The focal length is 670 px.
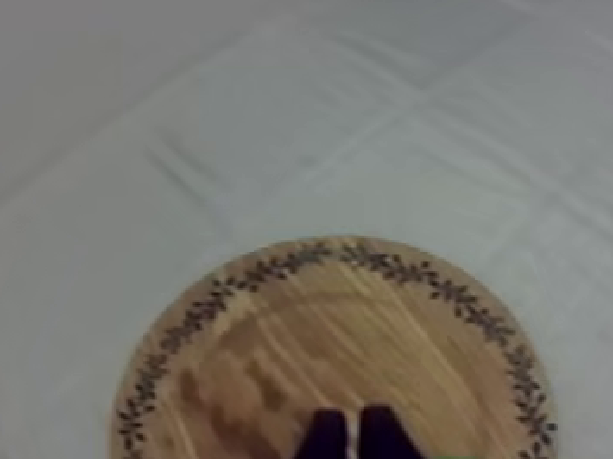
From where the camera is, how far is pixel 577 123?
0.625 meters

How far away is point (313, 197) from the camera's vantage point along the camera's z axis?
0.611 meters

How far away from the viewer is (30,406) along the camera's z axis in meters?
0.517

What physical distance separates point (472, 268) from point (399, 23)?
34.1 cm

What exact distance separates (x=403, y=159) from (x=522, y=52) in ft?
0.692

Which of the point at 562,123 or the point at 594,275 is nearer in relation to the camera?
the point at 594,275

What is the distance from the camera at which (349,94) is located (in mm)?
683

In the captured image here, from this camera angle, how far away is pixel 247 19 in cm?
74.2

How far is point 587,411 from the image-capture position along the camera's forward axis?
456mm

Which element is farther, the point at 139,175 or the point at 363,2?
the point at 363,2

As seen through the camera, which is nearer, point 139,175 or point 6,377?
point 6,377

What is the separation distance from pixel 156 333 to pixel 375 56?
384 millimetres

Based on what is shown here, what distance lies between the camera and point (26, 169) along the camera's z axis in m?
0.630

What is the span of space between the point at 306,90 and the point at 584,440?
0.442 meters

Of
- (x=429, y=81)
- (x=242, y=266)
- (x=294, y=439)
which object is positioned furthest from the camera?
(x=429, y=81)

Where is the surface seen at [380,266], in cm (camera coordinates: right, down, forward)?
(6.1, 3.1, 55.2)

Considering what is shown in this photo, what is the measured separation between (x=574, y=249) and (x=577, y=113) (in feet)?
0.562

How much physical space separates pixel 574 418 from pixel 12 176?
55.5 cm

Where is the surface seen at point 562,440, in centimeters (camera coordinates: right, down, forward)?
(18.6, 15.4, 44.6)

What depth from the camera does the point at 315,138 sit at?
2.138ft

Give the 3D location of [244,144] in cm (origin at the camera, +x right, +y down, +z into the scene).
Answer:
(-6.2, -8.5, 66.3)

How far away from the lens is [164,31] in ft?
2.191

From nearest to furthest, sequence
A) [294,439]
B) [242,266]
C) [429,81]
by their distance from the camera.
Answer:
[294,439]
[242,266]
[429,81]
